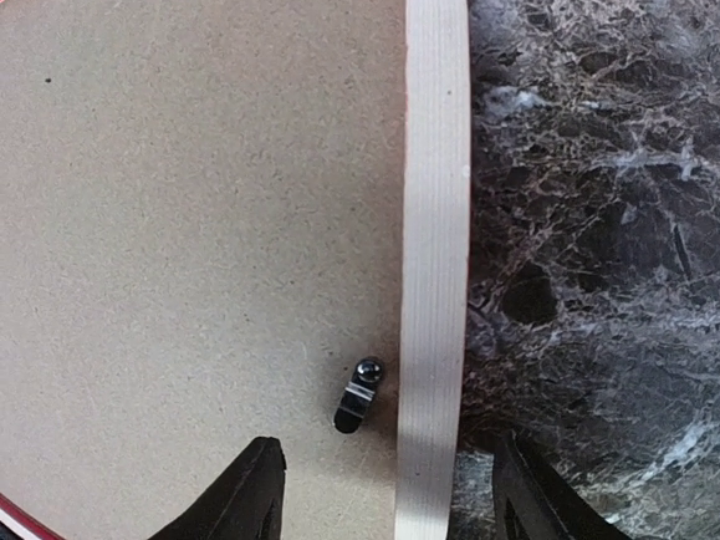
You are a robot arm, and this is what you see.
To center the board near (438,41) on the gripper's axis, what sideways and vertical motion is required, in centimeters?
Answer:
It's 1.3 cm right and 9.0 cm up.
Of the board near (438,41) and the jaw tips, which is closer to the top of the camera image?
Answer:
The board near (438,41) is closer to the top edge than the jaw tips.
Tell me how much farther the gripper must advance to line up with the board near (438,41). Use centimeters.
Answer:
Approximately 5.2 cm.
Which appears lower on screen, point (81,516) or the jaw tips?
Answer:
Point (81,516) is lower in the picture.
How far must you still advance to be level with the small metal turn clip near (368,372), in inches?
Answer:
1.0 in.
